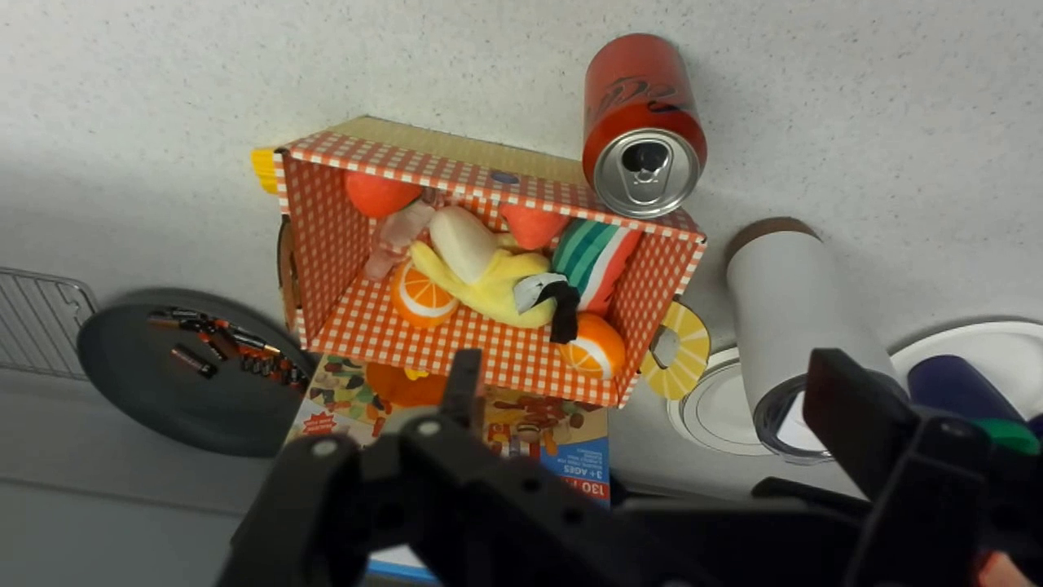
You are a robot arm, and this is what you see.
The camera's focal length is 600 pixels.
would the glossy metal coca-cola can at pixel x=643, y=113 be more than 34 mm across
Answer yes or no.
yes

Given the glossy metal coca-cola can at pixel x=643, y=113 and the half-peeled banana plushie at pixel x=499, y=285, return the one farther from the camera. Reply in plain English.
Between the glossy metal coca-cola can at pixel x=643, y=113 and the half-peeled banana plushie at pixel x=499, y=285, the more distant from the lens is the half-peeled banana plushie.

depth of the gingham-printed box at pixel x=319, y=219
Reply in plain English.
The distance between the lens and the gingham-printed box at pixel x=319, y=219 is 41.1 cm.

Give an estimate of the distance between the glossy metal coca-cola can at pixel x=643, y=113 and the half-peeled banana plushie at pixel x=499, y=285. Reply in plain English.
Between the glossy metal coca-cola can at pixel x=643, y=113 and the half-peeled banana plushie at pixel x=499, y=285, the distance is 19.5 cm.

